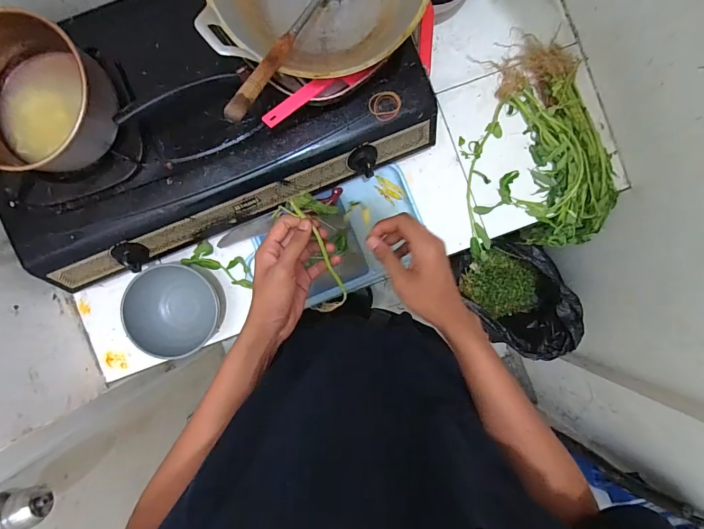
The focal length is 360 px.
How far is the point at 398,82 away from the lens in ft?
1.883

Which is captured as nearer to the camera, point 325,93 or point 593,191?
point 325,93

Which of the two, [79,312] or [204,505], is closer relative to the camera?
[204,505]

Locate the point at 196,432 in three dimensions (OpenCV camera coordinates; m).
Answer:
(-0.158, 0.170, 0.370)

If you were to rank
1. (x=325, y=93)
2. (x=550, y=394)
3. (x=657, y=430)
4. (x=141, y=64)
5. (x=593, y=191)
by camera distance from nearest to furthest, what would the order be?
(x=325, y=93), (x=141, y=64), (x=593, y=191), (x=657, y=430), (x=550, y=394)

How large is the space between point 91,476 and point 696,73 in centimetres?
118.6

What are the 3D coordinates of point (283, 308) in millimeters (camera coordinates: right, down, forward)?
(-75, 47, 395)

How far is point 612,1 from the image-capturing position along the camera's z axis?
610 mm

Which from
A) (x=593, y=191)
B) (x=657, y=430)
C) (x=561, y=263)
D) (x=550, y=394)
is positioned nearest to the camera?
(x=593, y=191)

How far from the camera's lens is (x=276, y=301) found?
39.0 cm

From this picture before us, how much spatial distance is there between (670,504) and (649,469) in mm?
141

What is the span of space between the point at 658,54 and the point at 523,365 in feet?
3.786

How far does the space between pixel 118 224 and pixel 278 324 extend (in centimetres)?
35.7

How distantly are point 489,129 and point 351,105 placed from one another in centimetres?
29.1

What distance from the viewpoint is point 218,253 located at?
26.97 inches

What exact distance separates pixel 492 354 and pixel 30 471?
71.8 cm

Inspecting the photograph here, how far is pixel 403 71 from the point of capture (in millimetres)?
574

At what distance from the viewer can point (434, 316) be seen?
0.404m

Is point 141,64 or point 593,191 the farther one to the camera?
point 593,191

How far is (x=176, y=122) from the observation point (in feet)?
1.810

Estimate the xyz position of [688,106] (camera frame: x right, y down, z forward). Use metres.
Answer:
(0.508, -0.239, 0.548)

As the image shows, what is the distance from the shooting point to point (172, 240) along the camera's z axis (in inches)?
24.31

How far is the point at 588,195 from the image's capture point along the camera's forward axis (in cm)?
66.9
